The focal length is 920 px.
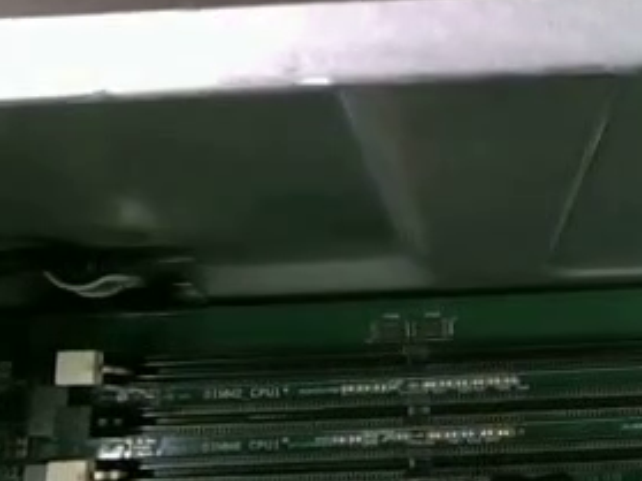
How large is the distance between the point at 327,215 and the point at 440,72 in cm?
9.7

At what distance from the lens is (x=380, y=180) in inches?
4.96

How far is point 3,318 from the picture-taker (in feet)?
0.680

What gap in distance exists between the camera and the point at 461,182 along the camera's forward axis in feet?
0.399

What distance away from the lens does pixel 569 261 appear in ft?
0.570

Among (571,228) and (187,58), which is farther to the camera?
(571,228)

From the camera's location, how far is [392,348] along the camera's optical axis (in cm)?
19.5

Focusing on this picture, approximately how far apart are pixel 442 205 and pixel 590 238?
1.35 inches

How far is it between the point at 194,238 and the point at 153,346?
4.8 centimetres

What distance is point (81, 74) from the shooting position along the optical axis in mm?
54

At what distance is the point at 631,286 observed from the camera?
189 millimetres

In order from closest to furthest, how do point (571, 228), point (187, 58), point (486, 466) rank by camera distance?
point (187, 58), point (571, 228), point (486, 466)

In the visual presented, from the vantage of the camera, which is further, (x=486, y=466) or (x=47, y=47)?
(x=486, y=466)

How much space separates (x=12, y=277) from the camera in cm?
18.2

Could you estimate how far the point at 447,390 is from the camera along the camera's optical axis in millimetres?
191

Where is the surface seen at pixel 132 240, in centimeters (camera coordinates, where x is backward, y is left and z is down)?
(-16.7, 3.2, 0.0)

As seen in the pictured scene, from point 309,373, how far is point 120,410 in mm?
38

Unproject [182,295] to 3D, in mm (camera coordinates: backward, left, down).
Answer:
(-203, 28, 11)

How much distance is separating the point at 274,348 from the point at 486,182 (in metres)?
0.090

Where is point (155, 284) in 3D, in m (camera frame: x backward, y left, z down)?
(-0.196, 0.033, 0.008)

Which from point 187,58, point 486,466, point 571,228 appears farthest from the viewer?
point 486,466

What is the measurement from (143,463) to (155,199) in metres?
0.076
